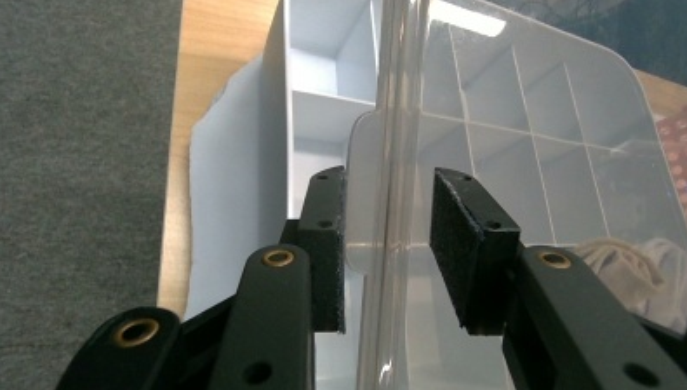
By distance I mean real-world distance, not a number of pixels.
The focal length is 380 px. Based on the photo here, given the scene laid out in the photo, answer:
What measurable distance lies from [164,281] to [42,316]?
0.682 m

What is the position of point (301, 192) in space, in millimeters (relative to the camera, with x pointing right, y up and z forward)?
(-26, 2, 240)

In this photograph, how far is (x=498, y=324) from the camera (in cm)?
8.0

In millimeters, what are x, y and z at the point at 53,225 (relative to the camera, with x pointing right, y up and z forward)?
(-567, -59, 746)

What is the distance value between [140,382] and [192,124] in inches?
8.74

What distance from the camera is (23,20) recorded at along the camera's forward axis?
2.753 ft

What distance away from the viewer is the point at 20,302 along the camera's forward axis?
693 millimetres

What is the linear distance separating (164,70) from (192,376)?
1.012 m

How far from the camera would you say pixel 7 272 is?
700mm

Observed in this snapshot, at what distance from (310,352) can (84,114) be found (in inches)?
38.38

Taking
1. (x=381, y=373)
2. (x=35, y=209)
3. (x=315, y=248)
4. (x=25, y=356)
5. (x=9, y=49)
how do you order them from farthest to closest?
(x=9, y=49)
(x=35, y=209)
(x=25, y=356)
(x=381, y=373)
(x=315, y=248)

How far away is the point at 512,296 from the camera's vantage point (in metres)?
0.075

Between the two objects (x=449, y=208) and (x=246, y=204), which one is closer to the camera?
(x=449, y=208)

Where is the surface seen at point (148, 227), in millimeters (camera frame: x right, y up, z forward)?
(-413, -68, 809)

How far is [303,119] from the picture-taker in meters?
0.222

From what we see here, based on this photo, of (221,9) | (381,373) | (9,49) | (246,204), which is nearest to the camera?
(381,373)

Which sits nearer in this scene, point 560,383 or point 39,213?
point 560,383

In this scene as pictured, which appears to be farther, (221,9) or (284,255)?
(221,9)

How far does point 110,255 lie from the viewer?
0.769 metres

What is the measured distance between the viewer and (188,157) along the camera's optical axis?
23.8cm

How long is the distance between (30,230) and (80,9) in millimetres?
528

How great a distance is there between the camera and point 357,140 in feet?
0.368

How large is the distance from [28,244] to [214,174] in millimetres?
724
